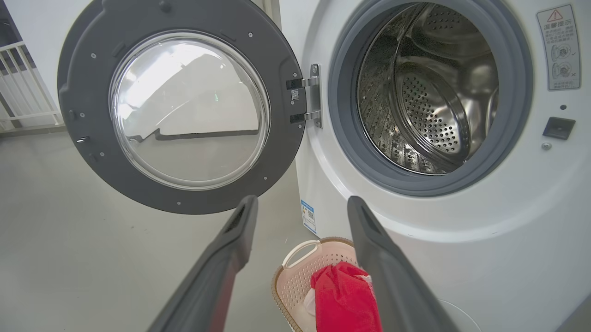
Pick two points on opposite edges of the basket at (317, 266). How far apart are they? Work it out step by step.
Real size: about 20.1 cm
Opposite edges: (285, 317), (337, 237)
Size in pixels = sqrt((337 - 285)^2 + (317 - 237)^2) = 95 px
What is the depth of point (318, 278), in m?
0.52
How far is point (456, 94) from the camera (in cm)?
55.7
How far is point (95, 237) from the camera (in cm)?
78.6
